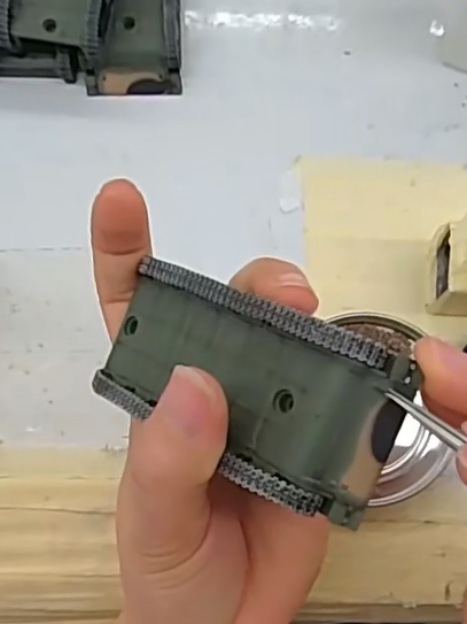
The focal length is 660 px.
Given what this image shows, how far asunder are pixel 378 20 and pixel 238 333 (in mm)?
220

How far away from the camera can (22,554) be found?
0.261 meters

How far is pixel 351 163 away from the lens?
310 mm

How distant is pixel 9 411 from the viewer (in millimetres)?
286

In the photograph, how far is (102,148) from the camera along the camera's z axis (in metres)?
0.319

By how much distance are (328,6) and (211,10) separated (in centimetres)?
5.5

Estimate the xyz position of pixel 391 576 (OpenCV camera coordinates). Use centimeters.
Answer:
(6.5, 10.8, 25.3)

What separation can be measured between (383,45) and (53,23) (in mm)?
147

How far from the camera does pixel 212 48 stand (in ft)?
1.081

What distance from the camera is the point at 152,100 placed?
12.74 inches

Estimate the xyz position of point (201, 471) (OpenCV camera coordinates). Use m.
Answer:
(-0.007, 0.039, 0.156)

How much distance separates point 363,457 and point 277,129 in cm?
20.4

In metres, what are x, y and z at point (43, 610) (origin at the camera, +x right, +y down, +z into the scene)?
(-0.076, 0.120, 0.258)

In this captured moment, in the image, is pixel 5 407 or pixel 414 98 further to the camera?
pixel 414 98

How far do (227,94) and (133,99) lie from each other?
0.140 feet

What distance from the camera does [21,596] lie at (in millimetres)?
258

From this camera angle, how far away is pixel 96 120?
12.74 inches

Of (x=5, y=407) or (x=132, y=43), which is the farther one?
(x=132, y=43)

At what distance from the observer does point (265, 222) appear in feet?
0.994

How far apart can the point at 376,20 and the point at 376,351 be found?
234 mm
